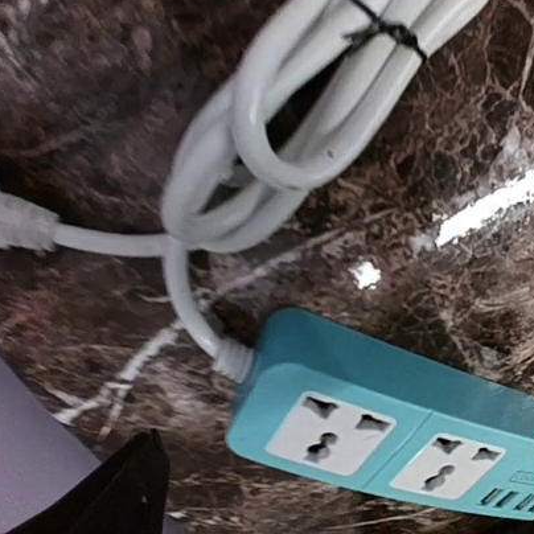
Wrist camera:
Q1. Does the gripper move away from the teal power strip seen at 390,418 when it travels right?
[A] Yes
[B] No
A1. [B]

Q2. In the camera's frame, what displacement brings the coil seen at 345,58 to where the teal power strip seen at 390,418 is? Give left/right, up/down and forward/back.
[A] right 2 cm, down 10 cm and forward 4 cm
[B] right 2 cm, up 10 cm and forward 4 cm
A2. [A]

